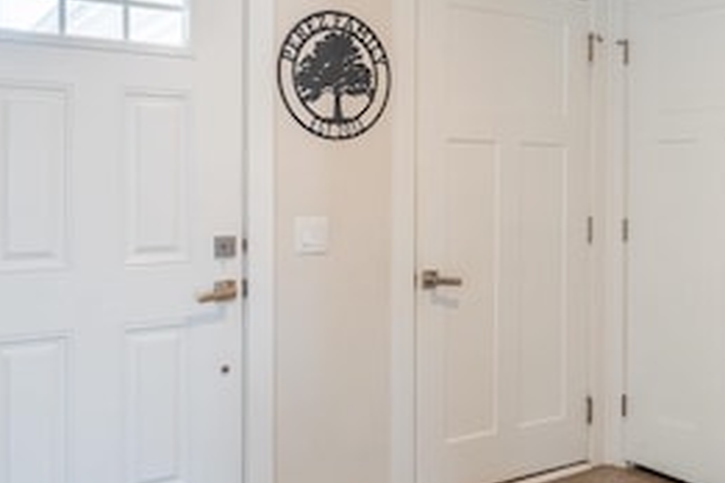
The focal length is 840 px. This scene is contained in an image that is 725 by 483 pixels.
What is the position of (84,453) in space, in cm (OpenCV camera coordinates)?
(-83, 63, 258)

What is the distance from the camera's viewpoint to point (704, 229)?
132 inches

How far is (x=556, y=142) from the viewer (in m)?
3.54

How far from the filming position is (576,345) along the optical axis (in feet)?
12.0

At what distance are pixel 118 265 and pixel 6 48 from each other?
0.70m

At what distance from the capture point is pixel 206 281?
9.05 feet

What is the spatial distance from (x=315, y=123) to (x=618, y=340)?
1746 millimetres

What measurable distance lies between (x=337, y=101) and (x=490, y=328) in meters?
1.14

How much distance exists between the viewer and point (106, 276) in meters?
2.58

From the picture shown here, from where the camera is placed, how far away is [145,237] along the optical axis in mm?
2643

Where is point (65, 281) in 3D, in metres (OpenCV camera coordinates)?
(-0.87, 0.11, 2.52)

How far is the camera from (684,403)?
3465 millimetres

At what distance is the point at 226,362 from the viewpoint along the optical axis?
2.81 metres

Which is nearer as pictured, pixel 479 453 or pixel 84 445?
pixel 84 445

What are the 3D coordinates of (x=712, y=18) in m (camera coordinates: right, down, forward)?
(1.39, -0.89, 3.25)

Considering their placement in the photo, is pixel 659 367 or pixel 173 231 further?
pixel 659 367

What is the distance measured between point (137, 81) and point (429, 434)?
1.69 metres

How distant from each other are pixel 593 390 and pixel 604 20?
5.39 ft

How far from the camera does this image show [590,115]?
363cm

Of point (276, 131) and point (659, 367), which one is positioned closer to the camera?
point (276, 131)

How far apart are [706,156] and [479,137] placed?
3.02ft
